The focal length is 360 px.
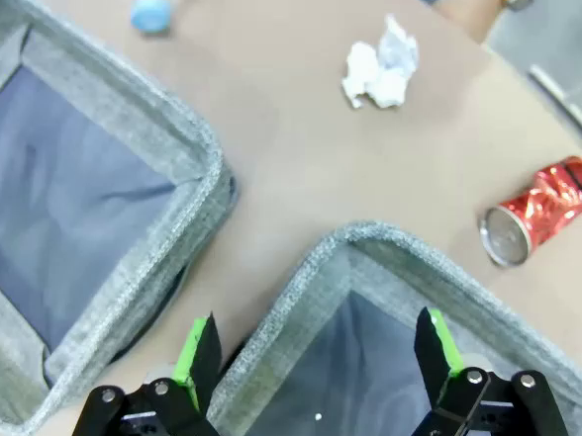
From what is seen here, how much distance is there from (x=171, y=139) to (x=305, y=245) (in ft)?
0.39

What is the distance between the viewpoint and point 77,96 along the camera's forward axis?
242 millimetres

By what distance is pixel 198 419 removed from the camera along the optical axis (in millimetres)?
81

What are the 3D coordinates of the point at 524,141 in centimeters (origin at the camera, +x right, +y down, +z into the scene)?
(21.8, -7.3, 28.4)

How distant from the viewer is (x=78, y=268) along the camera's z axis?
0.736 feet

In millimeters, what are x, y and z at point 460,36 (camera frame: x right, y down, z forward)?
(165, -179, 294)

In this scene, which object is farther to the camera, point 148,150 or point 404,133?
point 404,133

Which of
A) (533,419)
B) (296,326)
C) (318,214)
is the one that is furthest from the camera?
(318,214)

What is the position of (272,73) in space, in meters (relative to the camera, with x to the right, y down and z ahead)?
(-0.014, -0.112, 0.265)

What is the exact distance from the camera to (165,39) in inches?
10.27

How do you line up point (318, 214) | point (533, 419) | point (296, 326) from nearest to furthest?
point (533, 419), point (296, 326), point (318, 214)

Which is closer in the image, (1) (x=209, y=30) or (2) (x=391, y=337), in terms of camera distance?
(2) (x=391, y=337)

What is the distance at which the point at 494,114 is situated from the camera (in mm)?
284

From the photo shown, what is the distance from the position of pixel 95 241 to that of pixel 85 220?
17mm

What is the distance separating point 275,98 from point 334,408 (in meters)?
0.23

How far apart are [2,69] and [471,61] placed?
0.44 metres

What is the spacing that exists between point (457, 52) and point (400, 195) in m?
0.16

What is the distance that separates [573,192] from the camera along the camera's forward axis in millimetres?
243

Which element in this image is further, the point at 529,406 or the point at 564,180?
the point at 564,180

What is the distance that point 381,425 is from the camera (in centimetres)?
23.0

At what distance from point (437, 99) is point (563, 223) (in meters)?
0.15

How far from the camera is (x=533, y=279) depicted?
0.27 metres

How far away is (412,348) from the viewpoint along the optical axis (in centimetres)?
23.9
